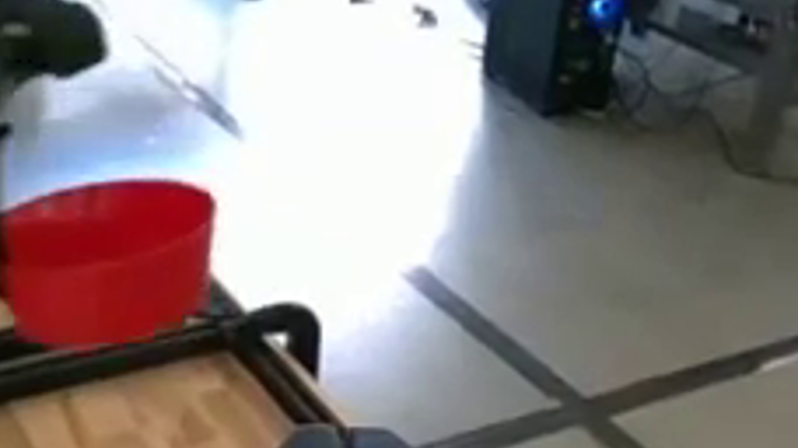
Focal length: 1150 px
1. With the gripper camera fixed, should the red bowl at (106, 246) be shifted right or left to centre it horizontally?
right
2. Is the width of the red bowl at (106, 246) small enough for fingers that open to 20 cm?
yes
